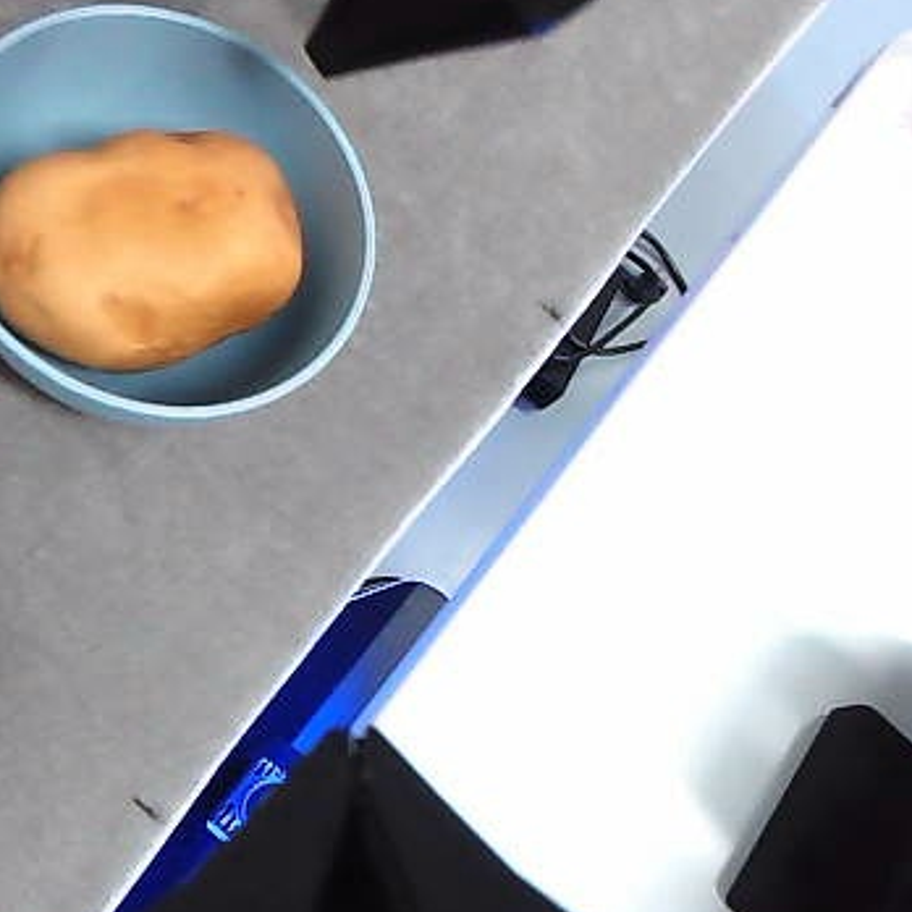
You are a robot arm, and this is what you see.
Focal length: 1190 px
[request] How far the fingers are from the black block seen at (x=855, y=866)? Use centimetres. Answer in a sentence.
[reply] Measured from the fingertips, the black block seen at (x=855, y=866) is 33.0 cm away.
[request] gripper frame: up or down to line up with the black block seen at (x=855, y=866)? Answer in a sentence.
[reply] To aim directly at the black block seen at (x=855, y=866), the end effector must shift, in its own frame, down.
